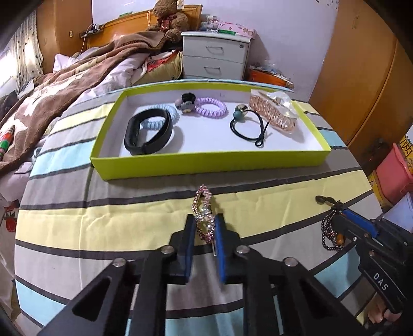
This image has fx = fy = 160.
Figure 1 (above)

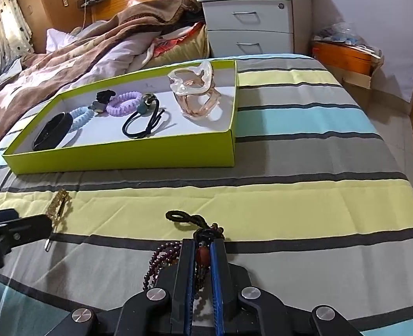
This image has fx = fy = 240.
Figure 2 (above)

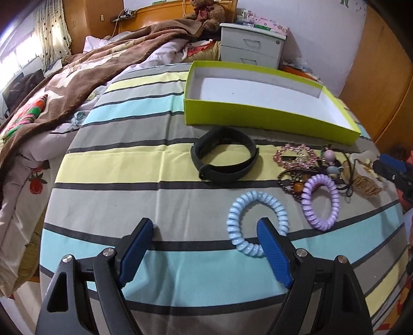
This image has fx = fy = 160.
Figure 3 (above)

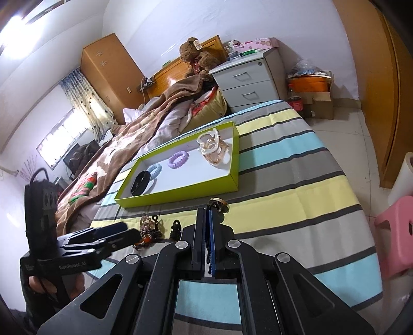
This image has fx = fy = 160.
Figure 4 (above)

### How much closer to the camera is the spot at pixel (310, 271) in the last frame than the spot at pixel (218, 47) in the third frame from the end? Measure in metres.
0.88 meters

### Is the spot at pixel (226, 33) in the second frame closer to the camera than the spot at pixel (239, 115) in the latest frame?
no

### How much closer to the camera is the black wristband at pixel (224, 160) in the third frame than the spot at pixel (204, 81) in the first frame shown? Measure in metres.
0.14 meters

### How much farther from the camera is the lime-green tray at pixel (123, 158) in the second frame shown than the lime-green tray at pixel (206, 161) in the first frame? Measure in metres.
0.05 meters

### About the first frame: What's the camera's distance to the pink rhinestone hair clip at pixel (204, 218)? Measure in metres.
~0.12 meters

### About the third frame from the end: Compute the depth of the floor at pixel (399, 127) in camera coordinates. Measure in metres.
~0.91 meters

